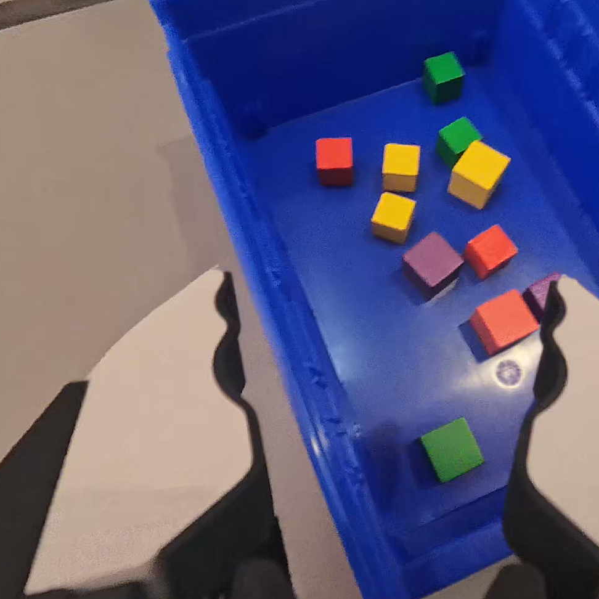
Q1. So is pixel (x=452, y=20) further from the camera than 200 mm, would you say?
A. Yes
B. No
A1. A

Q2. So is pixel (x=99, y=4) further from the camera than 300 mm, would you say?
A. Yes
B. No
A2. A

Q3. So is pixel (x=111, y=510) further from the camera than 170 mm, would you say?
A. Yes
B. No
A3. B

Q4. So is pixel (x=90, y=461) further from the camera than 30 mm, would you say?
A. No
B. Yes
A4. B

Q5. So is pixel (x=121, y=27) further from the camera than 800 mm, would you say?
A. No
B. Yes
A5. A

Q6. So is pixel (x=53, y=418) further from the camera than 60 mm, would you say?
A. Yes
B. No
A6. A

